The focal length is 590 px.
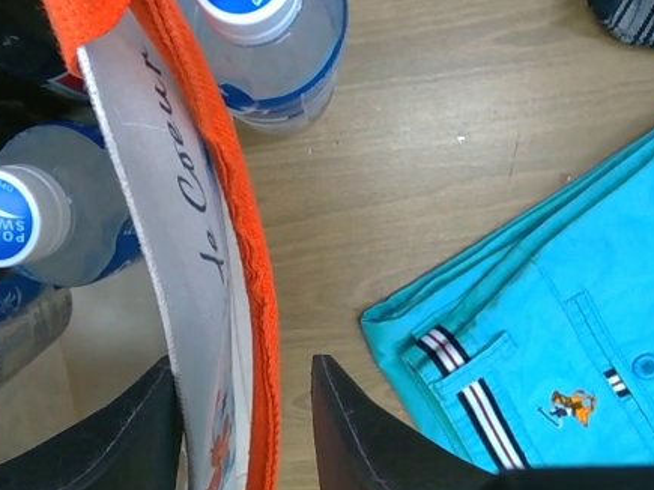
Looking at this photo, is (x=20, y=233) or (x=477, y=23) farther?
(x=477, y=23)

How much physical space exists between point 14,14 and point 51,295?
6.55 inches

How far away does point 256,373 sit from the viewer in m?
0.188

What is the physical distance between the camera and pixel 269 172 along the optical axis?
1.221 feet

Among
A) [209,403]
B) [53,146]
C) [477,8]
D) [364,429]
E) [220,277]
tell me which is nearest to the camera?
[364,429]

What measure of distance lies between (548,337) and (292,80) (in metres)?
0.236

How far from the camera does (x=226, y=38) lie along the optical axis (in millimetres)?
174

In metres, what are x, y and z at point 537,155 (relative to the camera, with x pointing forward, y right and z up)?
(0.374, 0.126, 0.053)

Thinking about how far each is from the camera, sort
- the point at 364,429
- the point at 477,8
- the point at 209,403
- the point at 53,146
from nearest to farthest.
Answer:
the point at 364,429 < the point at 209,403 < the point at 53,146 < the point at 477,8

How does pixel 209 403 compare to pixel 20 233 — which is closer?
pixel 209 403

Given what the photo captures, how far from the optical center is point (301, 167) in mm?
373

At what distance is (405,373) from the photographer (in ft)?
1.231

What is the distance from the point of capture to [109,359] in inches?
15.01

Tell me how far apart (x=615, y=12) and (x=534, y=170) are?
0.301 ft

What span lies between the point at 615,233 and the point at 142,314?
0.951 feet

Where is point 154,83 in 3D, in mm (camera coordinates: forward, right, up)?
(146, -43, 40)

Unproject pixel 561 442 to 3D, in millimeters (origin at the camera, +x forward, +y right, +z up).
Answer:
(372, 145, -123)

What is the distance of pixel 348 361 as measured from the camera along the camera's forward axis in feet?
1.272

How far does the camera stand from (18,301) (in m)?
0.256

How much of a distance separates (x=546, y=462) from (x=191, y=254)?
319 millimetres

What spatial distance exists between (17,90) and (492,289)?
270 mm

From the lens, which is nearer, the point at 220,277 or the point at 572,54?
the point at 220,277

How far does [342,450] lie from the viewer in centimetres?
8.9
